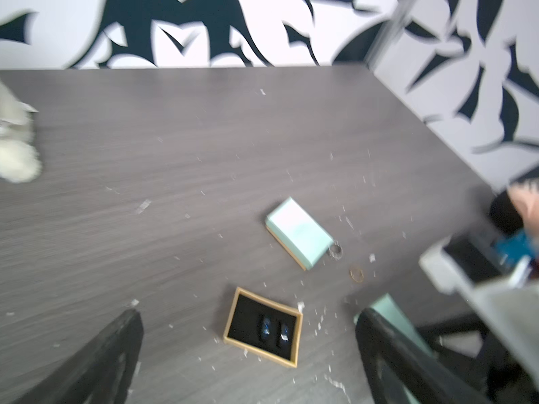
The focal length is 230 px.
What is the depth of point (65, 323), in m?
0.228
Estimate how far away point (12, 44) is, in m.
0.418
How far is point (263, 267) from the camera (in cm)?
29.7
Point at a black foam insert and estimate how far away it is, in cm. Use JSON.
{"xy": [251, 312], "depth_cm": 24.8}
